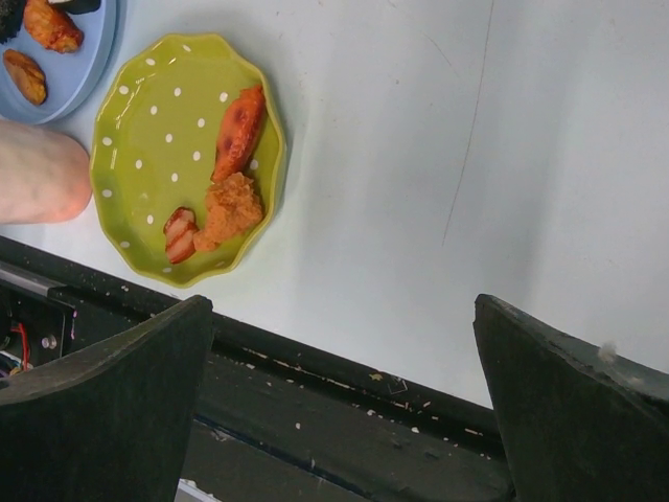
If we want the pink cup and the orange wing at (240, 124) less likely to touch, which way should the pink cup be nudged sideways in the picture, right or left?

Left

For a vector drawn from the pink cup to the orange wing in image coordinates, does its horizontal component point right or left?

Right

